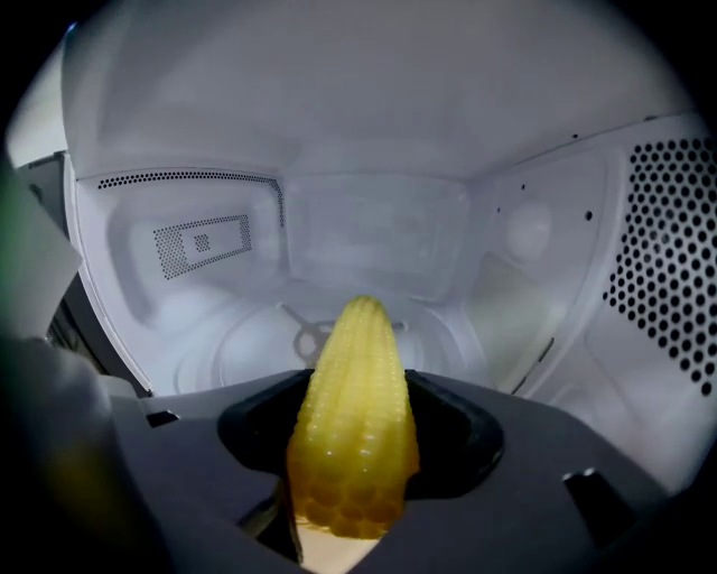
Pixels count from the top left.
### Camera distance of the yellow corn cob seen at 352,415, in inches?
2.7

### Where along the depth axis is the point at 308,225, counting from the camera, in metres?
0.256

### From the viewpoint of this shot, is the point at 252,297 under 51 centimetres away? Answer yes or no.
yes

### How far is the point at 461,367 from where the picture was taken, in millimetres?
130

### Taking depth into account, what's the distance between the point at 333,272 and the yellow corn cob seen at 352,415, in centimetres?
23.3

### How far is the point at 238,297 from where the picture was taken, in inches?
7.8

